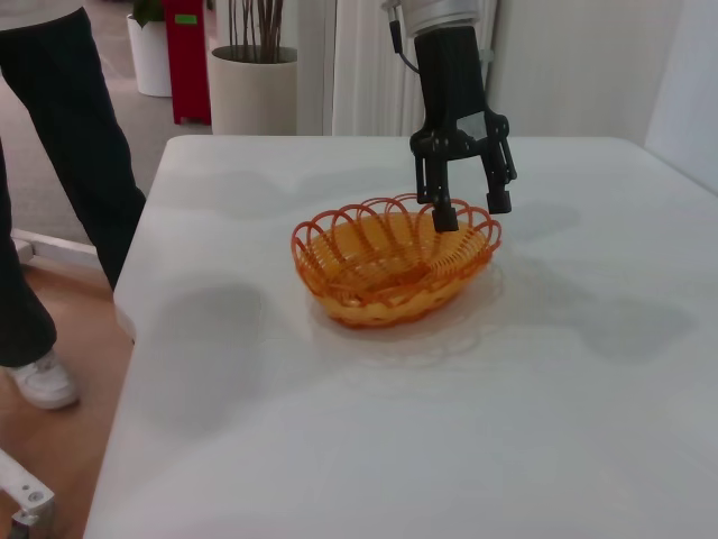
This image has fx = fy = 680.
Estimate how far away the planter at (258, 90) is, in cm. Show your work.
Physical size ≈ 30.5 cm
Edges: (210, 90), (296, 90)
Size in pixels = 296 - 210 = 86 px
Distance from the camera = focal length × physical size / size in pixels = 680 × 30.5 / 86 = 241.2 cm
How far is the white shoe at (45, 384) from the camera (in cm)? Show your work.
Physical size ≈ 11.7 cm
Edges: (32, 363), (60, 408)
Size in pixels = √((60 - 32)² + (408 - 363)²) = 53 px
Distance from the camera = focal length × physical size / size in pixels = 680 × 11.7 / 53 = 150.1 cm
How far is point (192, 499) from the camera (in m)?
0.334
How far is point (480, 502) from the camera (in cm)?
33.8
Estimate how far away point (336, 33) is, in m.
2.084
